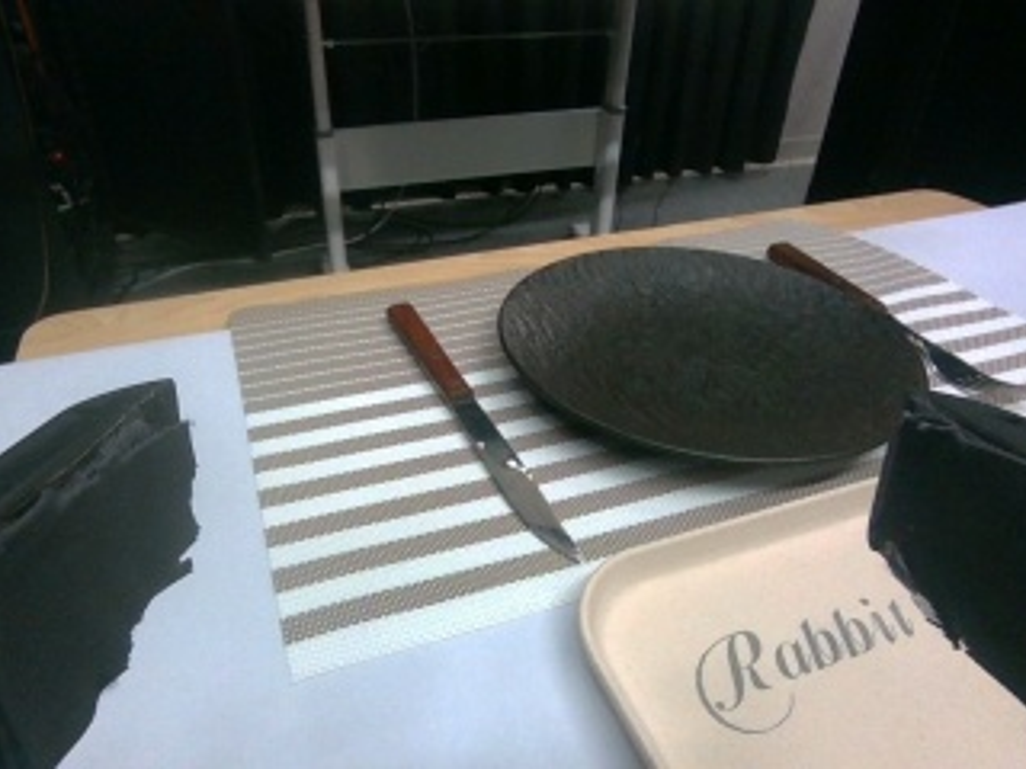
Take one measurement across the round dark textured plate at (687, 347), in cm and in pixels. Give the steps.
True size ≈ 19.9 cm
Edges: (498, 320), (912, 389)
Size in the image = √((912 − 498)² + (389 − 320)²) = 420 px
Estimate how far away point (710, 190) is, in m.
2.456
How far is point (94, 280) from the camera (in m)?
1.625
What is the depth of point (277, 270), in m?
1.900
